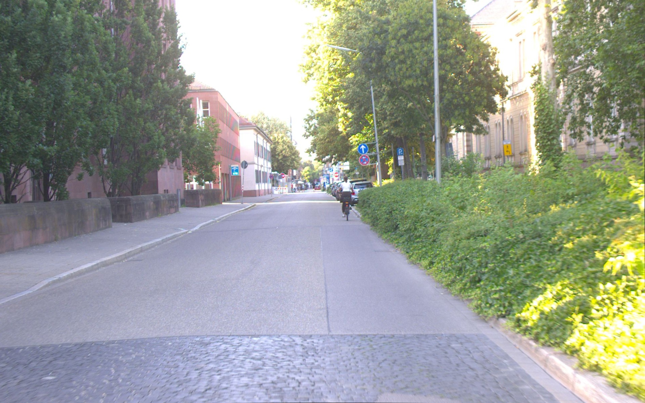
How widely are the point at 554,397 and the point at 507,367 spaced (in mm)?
1331

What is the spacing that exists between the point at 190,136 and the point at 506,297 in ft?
146

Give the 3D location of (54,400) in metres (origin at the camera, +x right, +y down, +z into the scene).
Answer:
(-2.09, 1.59, 9.04)

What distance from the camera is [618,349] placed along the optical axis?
8458mm

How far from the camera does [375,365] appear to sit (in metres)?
10.3

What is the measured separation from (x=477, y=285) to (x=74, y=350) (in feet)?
16.4

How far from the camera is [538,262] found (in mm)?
12817

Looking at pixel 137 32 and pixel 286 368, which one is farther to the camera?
pixel 137 32

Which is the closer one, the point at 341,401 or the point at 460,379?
the point at 341,401

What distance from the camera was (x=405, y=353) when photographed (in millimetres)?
11114

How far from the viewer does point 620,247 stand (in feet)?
38.8

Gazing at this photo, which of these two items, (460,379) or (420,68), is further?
(420,68)

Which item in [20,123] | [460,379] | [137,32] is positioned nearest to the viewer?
[460,379]

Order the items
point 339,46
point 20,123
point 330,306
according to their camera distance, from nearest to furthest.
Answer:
point 330,306 < point 20,123 < point 339,46

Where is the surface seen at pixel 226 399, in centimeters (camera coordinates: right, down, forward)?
(-71, 153, 876)

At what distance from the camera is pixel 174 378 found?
9.66m

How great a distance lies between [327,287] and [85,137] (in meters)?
15.8

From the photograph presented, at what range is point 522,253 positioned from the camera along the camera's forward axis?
1323cm

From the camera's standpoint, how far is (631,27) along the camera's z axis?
4690 cm

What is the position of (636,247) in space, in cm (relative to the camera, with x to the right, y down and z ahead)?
(304, 48, 1107)

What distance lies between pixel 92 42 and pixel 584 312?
2322 centimetres

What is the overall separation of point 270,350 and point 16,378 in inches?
96.5

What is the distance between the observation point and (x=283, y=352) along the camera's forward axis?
36.4 feet
